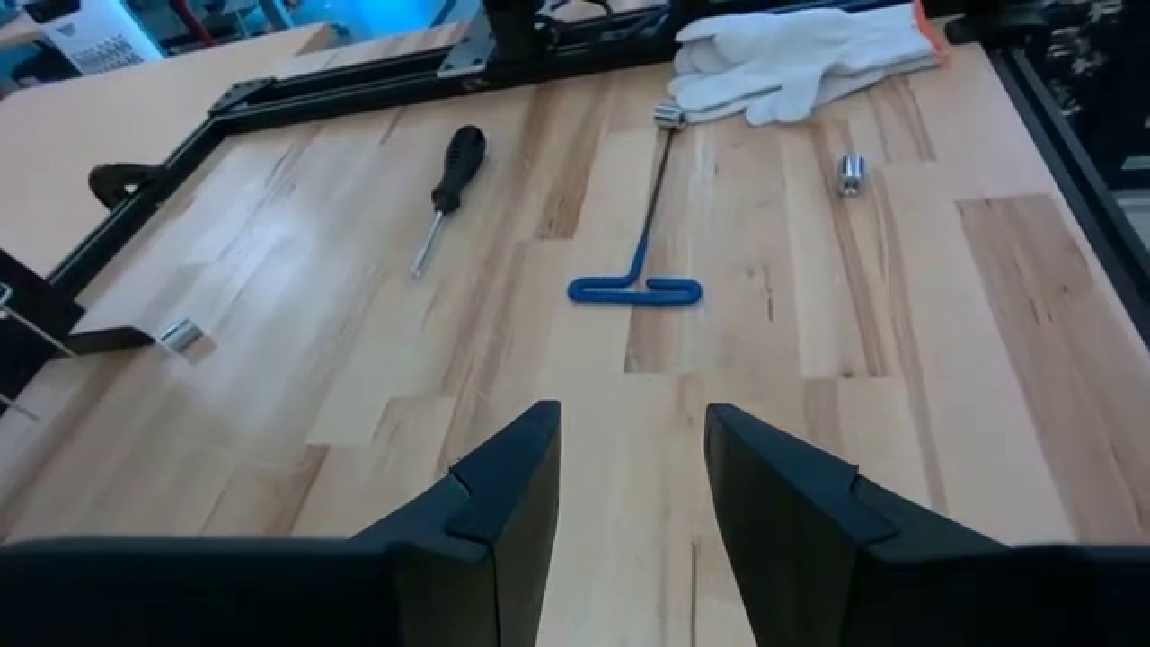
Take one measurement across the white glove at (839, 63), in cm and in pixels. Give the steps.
Physical size ≈ 18.6 cm
Endpoints: (678, 74), (935, 57)
Apparent size = √((935 − 678)² + (74 − 57)²) = 258 px
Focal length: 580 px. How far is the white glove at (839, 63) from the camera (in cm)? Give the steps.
Depth = focal length × physical size / apparent size = 580 × 18.6 / 258 = 41.8 cm
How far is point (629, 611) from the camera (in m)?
0.231
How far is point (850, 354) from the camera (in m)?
0.280
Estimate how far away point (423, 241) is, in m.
0.429
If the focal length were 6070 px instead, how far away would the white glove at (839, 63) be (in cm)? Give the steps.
Depth = focal length × physical size / apparent size = 6070 × 18.6 / 258 = 437.6 cm
